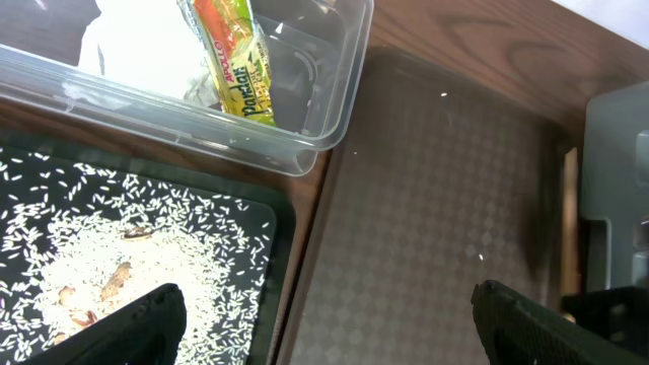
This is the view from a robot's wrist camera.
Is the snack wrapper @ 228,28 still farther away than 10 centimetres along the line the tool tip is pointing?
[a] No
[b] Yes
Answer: b
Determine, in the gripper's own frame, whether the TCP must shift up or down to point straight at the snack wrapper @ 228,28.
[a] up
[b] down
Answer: a
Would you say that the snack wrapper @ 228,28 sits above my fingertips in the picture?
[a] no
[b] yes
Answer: b
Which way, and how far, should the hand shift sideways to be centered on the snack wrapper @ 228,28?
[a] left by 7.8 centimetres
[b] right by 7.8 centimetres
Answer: a
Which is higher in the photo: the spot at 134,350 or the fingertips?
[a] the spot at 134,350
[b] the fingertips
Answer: b
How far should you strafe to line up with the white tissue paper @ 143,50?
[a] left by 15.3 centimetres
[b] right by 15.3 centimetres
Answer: a
